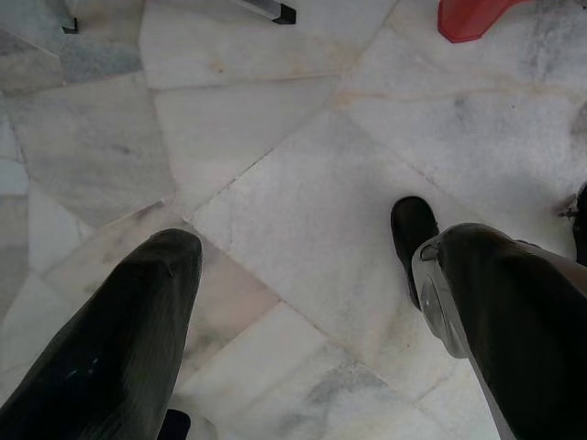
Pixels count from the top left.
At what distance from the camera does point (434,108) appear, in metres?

Approximately 0.601 m

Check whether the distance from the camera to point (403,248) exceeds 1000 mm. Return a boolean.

False

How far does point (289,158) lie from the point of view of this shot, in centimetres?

Approximately 64.7 cm

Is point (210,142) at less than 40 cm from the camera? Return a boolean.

False

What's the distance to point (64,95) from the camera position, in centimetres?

Approximately 70.8 cm

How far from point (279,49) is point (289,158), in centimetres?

Approximately 18.3 cm

